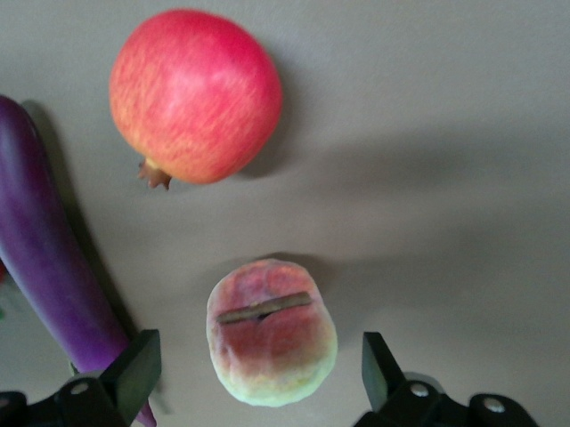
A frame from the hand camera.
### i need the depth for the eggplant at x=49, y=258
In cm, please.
roughly 20.7 centimetres

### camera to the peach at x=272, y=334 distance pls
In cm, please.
roughly 17.0 centimetres

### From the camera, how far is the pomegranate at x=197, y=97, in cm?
roughly 13.4 centimetres

